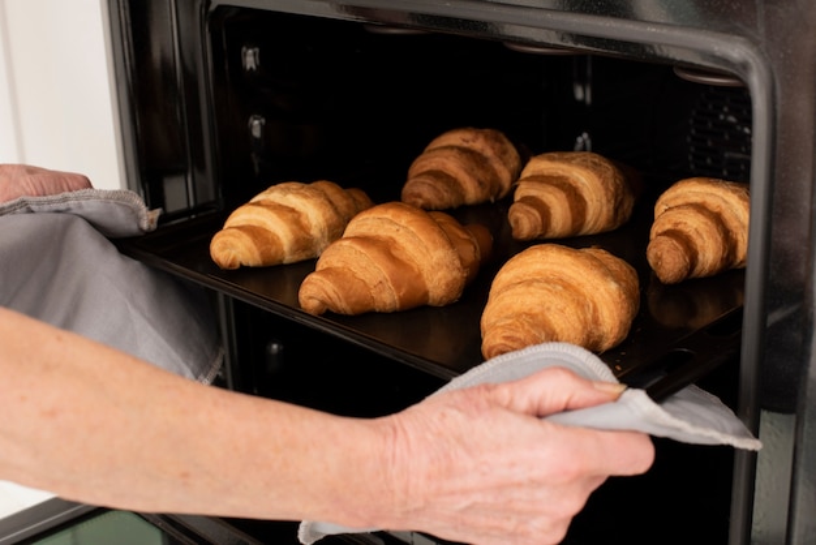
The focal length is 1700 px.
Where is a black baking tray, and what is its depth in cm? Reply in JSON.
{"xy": [452, 327], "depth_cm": 110.1}
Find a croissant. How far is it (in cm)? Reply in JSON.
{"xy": [395, 262], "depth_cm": 112.7}
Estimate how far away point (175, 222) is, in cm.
127.5
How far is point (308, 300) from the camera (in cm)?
111.3
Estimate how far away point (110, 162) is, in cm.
133.9
